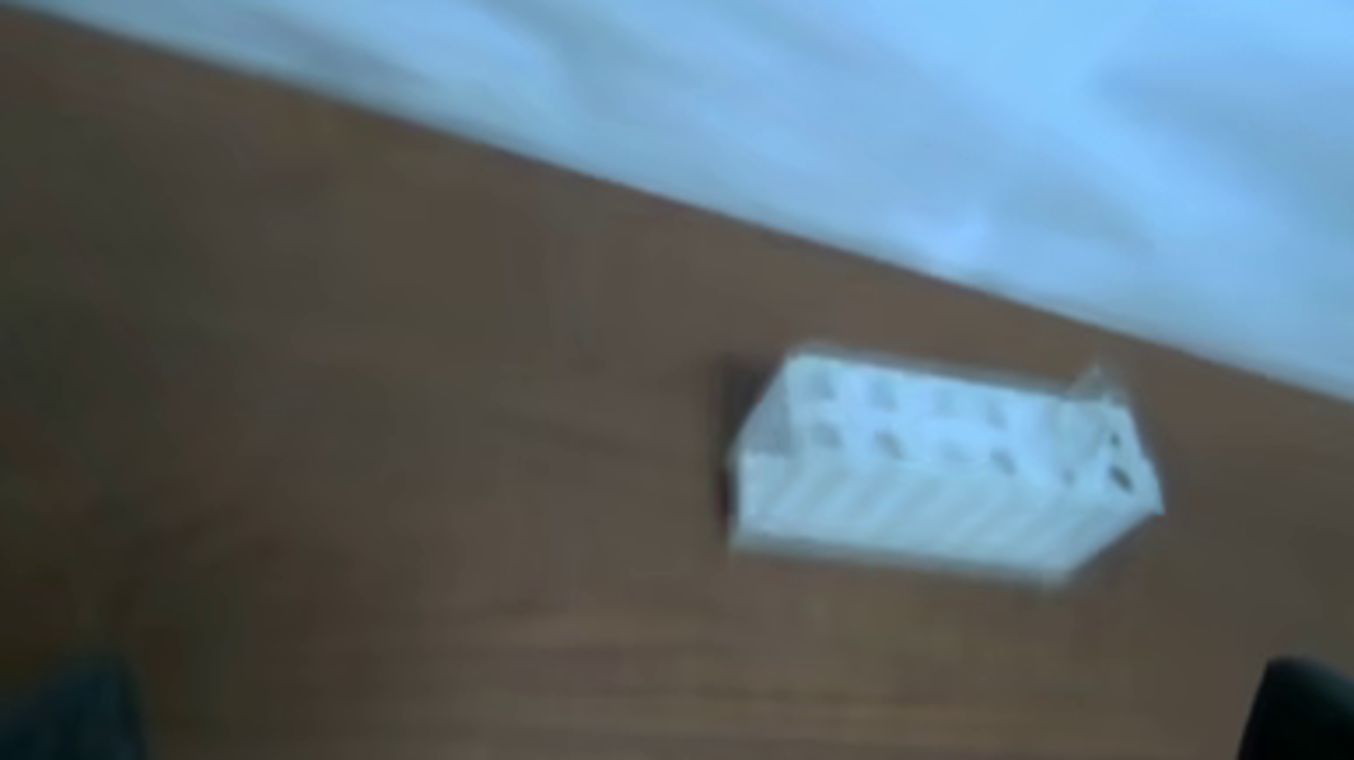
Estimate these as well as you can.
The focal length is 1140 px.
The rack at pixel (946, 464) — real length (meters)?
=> around 0.200 m
